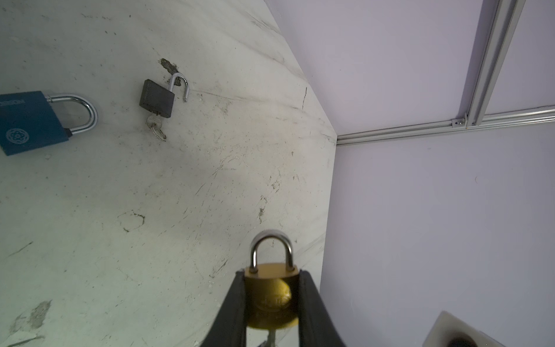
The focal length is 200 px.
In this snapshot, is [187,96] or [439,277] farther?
[439,277]

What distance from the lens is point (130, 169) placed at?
0.205 m

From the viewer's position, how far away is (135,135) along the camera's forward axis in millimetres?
210

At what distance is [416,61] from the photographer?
479 mm

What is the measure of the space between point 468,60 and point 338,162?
0.433 metres

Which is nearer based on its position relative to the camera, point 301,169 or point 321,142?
point 301,169

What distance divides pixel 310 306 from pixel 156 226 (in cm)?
21.6

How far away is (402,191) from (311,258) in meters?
0.358

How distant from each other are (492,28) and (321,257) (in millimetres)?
608

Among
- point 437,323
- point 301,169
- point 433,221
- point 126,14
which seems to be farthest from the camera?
point 433,221

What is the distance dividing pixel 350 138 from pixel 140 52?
71.2 centimetres

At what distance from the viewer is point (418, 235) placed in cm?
58.6

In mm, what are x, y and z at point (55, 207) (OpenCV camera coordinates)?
(-184, 26, 160)

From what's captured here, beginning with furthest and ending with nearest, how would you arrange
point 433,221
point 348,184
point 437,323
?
point 348,184 > point 433,221 > point 437,323

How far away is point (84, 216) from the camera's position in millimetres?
174

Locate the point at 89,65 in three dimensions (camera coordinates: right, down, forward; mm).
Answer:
(-175, -94, 180)

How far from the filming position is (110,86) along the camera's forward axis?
0.192 metres

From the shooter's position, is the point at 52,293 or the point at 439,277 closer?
the point at 52,293

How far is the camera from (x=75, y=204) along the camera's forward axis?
0.560ft

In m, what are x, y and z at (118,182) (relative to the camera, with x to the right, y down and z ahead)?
(-0.160, 0.008, 0.196)

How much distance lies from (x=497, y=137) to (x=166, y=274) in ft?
2.742

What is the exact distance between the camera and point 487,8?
1.198ft

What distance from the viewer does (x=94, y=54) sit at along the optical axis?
0.598 ft
